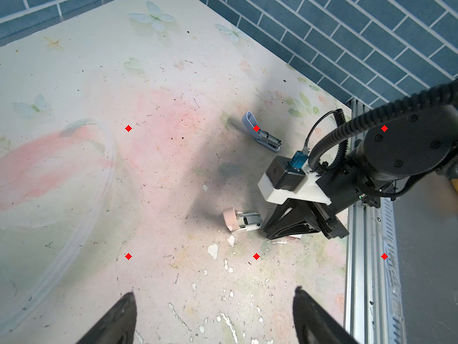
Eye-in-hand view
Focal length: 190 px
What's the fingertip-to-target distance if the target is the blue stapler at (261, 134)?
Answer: 37.3 cm
